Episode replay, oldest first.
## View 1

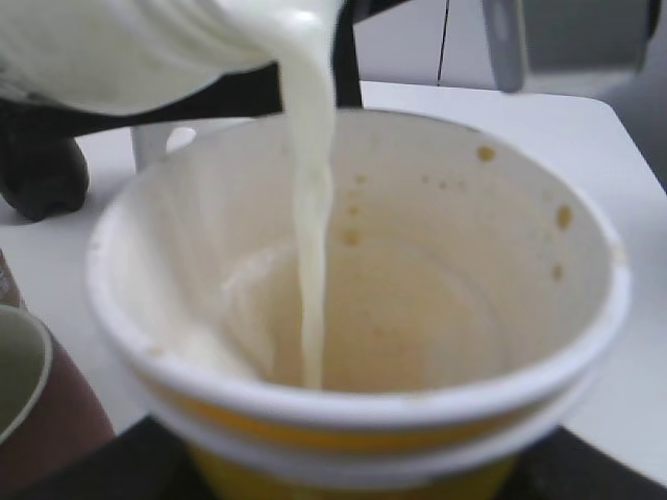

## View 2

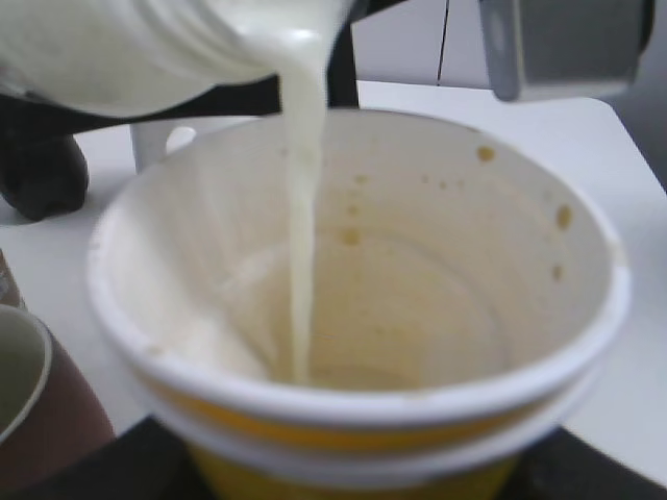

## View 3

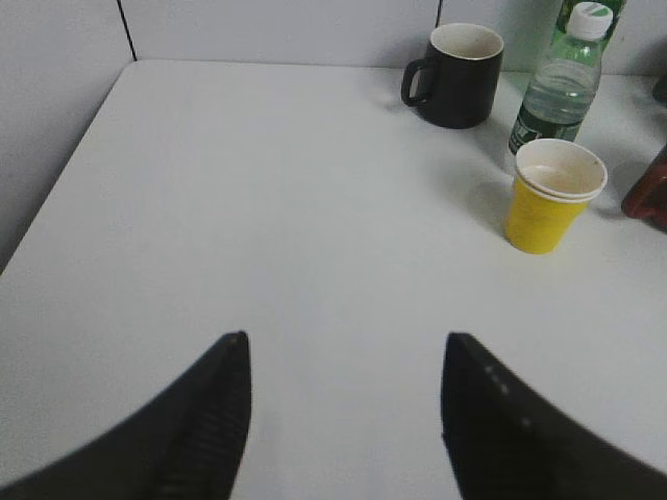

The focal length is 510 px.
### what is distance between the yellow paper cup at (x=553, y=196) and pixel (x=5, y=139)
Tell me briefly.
They're about 50.6 cm apart.

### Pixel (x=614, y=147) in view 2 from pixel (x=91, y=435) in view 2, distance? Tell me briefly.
I get 50.3 cm.

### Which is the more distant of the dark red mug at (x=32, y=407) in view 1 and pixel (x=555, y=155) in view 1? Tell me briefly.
It's pixel (x=555, y=155) in view 1.

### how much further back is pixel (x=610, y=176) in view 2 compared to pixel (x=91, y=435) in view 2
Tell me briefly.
Approximately 27.9 cm.

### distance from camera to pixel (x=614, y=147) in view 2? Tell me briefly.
Somewhere near 50.0 cm.

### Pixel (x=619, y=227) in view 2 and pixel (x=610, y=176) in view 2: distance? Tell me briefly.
It's about 8.3 cm.

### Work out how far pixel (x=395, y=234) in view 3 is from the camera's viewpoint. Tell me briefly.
About 47.4 cm from the camera.

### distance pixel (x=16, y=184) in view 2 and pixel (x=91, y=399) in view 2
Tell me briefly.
It's about 23.9 cm.

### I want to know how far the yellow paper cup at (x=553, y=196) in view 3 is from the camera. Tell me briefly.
40.8 cm from the camera.

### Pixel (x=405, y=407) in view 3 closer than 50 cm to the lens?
yes

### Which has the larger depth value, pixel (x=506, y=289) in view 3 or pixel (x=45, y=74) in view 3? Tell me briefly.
pixel (x=45, y=74) in view 3

